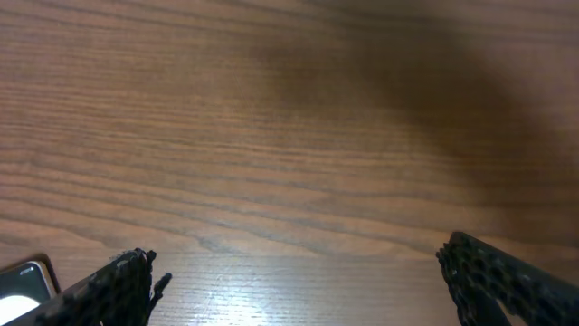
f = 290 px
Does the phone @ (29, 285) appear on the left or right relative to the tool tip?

left

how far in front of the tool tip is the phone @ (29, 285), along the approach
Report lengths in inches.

3.9

